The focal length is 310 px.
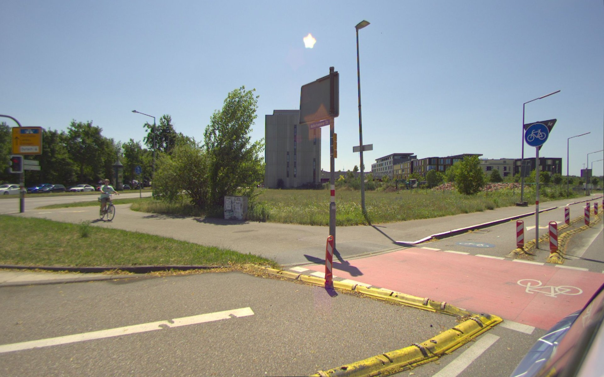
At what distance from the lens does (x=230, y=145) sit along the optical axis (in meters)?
14.6

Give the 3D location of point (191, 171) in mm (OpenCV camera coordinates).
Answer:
(-5314, -634, 15575)

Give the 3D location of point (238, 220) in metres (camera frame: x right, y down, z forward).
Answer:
(-2.44, 1.41, 12.83)

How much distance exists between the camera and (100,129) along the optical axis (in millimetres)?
62276

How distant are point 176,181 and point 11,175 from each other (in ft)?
190

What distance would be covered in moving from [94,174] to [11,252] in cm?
7154

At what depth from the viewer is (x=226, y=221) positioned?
12.7 metres

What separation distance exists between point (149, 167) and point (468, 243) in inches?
576

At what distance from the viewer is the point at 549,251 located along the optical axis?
24.4 ft

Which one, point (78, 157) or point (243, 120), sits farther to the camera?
point (78, 157)

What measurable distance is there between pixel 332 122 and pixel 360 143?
5.62m

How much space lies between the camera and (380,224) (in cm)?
1191

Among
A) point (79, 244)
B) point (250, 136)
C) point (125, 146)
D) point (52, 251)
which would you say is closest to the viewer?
point (52, 251)

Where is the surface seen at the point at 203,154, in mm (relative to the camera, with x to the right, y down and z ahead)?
(-5015, -1581, 16557)

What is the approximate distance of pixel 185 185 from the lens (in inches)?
602

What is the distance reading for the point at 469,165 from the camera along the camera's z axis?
3861 cm

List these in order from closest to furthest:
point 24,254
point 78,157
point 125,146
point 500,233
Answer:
point 24,254, point 500,233, point 78,157, point 125,146

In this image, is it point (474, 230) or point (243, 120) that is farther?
point (243, 120)

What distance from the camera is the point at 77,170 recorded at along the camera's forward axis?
6808 cm

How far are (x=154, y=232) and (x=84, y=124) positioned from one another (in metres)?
67.9

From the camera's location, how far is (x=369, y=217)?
12887 millimetres

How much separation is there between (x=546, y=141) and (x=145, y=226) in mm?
12785

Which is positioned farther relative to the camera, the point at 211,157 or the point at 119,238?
the point at 211,157
